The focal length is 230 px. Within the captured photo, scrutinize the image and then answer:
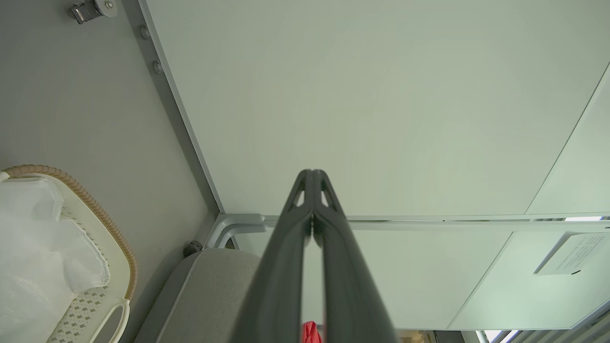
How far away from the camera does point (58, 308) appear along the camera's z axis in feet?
1.192
